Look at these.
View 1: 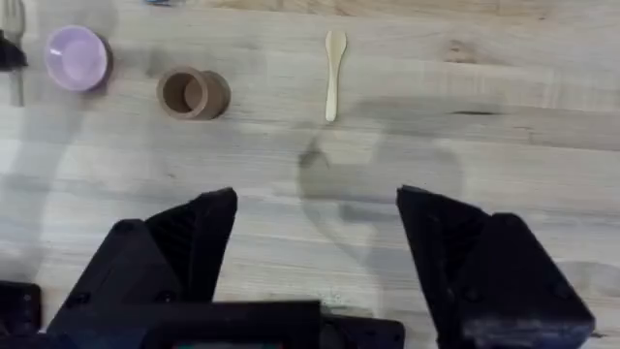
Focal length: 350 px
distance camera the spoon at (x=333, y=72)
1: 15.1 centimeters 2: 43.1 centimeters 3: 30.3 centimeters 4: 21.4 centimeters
2
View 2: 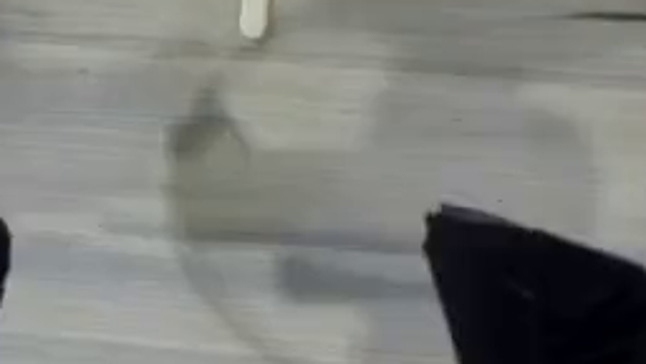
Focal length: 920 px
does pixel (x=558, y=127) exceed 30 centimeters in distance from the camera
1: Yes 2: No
1
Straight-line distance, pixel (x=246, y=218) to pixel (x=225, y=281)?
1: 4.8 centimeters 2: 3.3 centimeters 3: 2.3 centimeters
2
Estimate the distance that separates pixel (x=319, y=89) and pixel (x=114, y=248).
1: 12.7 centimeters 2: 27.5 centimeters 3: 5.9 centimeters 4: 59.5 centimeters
1
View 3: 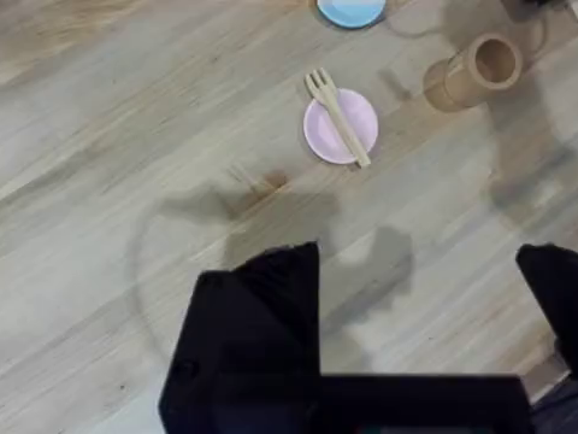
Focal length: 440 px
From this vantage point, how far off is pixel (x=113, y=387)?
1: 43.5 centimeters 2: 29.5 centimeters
1
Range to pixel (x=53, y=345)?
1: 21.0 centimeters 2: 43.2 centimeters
2
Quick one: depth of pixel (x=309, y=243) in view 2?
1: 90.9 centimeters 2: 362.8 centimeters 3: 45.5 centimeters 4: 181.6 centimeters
3
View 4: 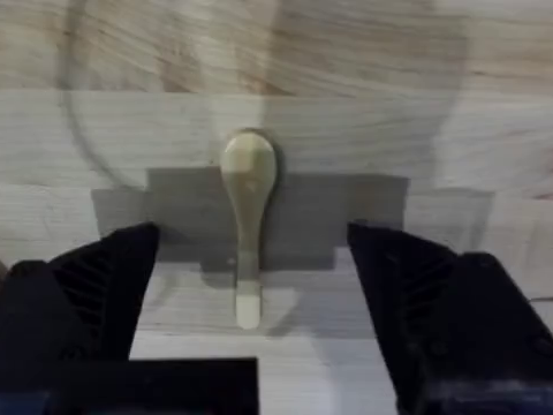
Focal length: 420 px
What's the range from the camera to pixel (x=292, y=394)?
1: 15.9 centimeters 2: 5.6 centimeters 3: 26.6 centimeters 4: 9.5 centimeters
3
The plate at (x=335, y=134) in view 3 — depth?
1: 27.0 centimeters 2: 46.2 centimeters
2
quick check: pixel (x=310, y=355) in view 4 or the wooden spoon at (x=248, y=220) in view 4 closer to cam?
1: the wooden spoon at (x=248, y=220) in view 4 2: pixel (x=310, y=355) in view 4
1
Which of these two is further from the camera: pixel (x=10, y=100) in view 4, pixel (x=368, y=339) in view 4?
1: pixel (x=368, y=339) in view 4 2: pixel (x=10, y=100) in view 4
1
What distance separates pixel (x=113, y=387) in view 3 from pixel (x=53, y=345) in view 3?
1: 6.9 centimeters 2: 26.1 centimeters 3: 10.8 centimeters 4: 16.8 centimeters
1
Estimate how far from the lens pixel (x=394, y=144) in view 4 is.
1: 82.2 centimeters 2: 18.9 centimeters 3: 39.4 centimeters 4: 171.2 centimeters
2
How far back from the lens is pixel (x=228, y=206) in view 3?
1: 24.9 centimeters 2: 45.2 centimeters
2
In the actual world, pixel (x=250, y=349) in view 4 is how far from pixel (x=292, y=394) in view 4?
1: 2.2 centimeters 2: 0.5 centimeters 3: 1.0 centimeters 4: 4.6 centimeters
4
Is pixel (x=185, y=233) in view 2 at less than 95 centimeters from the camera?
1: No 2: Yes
2
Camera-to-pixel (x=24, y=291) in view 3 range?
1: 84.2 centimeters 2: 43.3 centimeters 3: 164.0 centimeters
2
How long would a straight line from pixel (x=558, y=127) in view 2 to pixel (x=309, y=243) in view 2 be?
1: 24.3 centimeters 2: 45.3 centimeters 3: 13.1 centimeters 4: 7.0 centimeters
3
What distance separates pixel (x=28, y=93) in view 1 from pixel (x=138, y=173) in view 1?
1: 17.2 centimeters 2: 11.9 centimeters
1
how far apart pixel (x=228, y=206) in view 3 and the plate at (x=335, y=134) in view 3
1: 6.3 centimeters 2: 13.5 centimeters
2
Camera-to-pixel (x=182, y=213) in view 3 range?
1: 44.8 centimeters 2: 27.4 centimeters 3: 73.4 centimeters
1
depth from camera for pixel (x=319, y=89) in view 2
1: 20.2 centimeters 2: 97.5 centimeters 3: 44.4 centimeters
3
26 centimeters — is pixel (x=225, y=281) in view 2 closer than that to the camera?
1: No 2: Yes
1
